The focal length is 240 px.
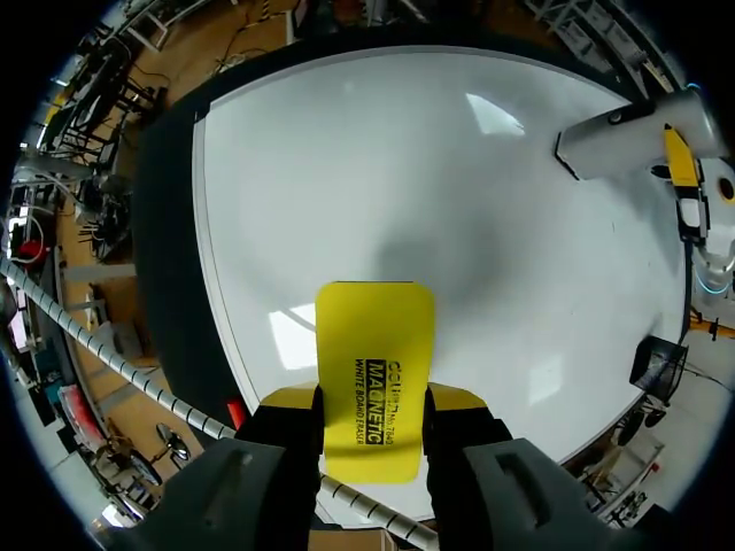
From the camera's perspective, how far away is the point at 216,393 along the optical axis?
19.7cm

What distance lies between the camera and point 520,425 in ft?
0.648

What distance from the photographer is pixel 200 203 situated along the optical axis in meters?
0.181

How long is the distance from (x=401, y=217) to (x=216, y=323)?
0.624ft

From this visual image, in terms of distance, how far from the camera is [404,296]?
92 millimetres

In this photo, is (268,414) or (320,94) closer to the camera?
(268,414)

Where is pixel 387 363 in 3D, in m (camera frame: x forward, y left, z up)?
(0.089, -0.005, -0.032)

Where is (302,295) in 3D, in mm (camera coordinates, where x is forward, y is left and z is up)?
(187, 56, -11)

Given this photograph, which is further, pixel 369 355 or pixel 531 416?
pixel 531 416

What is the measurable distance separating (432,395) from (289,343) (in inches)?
5.52

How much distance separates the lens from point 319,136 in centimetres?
17.6

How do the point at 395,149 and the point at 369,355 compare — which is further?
the point at 395,149

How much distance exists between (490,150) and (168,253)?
0.332m

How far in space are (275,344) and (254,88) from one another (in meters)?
0.261

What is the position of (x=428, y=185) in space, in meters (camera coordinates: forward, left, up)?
(0.179, -0.044, 0.076)

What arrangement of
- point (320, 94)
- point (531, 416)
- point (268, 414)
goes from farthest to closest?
point (531, 416)
point (320, 94)
point (268, 414)

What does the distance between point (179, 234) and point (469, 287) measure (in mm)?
278

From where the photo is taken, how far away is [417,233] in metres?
0.183

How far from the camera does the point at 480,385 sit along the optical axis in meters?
0.193

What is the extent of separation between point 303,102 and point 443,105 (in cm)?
13.0

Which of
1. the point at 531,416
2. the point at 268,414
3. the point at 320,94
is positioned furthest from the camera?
the point at 531,416

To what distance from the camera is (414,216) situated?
0.182 meters

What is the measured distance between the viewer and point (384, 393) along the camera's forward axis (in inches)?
3.48
